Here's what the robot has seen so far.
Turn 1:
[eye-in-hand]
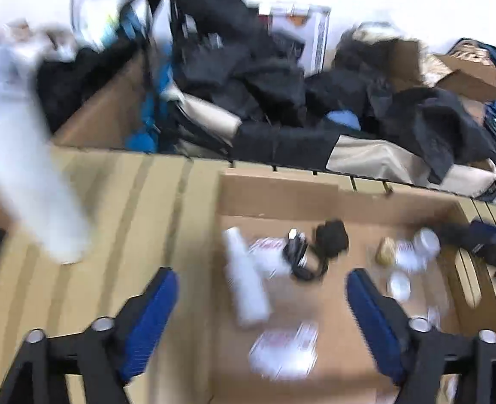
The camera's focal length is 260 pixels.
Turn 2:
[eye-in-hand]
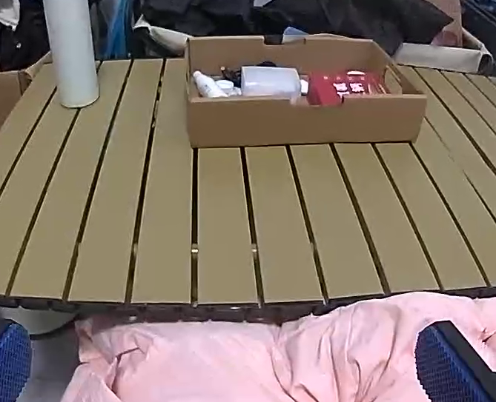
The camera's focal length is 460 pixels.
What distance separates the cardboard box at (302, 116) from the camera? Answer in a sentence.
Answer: The z-distance from the camera to the cardboard box at (302, 116) is 53.2 cm.
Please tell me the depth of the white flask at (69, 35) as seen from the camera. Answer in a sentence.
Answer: From the viewpoint of this photo, the white flask at (69, 35) is 54.5 cm away.
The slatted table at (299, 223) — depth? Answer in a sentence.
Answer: From the lens, the slatted table at (299, 223) is about 45.7 cm away.
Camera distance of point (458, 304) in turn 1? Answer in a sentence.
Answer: Measured from the camera, point (458, 304) in turn 1 is 23.1 cm away.
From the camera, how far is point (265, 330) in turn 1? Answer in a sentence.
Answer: The depth of point (265, 330) in turn 1 is 21.6 cm.
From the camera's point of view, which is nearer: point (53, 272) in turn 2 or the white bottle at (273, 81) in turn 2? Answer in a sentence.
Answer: When point (53, 272) in turn 2 and the white bottle at (273, 81) in turn 2 are compared by distance to the camera, the closer is point (53, 272) in turn 2.
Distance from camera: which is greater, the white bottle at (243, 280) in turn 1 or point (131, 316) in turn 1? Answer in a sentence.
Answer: Seen from the camera, of the white bottle at (243, 280) in turn 1 and point (131, 316) in turn 1 the further one is the white bottle at (243, 280) in turn 1.
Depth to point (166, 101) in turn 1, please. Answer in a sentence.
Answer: Seen from the camera, point (166, 101) in turn 1 lies at a depth of 40.6 cm.
